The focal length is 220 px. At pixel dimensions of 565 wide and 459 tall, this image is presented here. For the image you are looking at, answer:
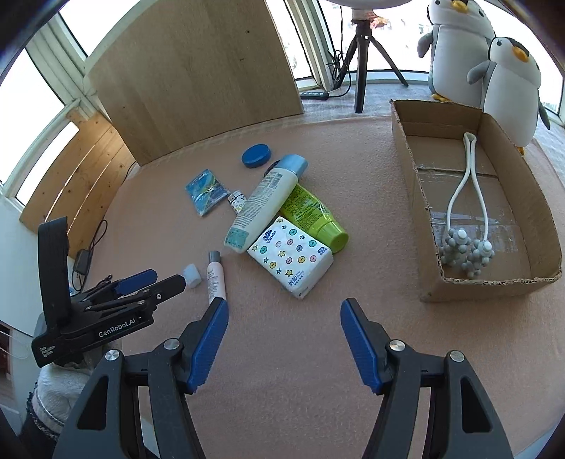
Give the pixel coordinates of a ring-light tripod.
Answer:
(362, 64)

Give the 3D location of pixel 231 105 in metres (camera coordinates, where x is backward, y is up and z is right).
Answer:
(-0.389, 0.298, -0.111)

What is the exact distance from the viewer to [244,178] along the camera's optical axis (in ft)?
1.08

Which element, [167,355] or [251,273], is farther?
[251,273]

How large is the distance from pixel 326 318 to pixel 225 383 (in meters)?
0.13

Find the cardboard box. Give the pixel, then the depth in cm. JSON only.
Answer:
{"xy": [413, 170], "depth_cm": 16.9}

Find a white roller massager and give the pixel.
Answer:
(466, 230)

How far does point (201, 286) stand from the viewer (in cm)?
26.0

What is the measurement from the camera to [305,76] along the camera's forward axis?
1.403 ft

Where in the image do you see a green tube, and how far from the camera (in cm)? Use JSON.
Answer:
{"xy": [313, 215], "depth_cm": 23.1}

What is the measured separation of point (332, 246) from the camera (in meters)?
0.21

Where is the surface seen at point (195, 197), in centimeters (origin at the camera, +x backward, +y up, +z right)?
(-34.4, 8.0, -15.0)

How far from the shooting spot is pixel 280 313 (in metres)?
0.21

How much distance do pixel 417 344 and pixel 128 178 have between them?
0.83 m

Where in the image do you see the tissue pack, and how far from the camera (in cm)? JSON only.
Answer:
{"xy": [291, 256], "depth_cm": 20.6}

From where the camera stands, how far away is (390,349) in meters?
0.07

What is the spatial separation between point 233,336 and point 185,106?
49.0 centimetres

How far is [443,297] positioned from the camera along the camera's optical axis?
14.4cm

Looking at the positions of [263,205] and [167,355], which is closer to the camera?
[167,355]

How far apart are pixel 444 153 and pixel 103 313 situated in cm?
42.7

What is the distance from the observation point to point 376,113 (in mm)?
318

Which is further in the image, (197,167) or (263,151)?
(197,167)
